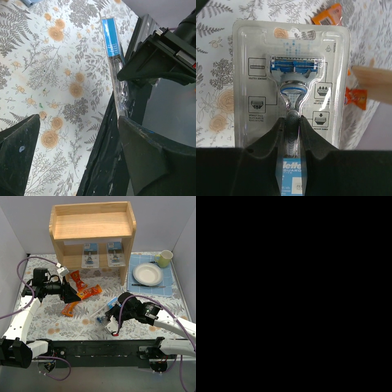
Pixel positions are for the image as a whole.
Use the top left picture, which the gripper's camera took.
jaw tips to the held pack at (113, 48) forward along the approach axis - 155mm.
the held pack at (113, 48) horizontal offset from tool tip - 56mm right.
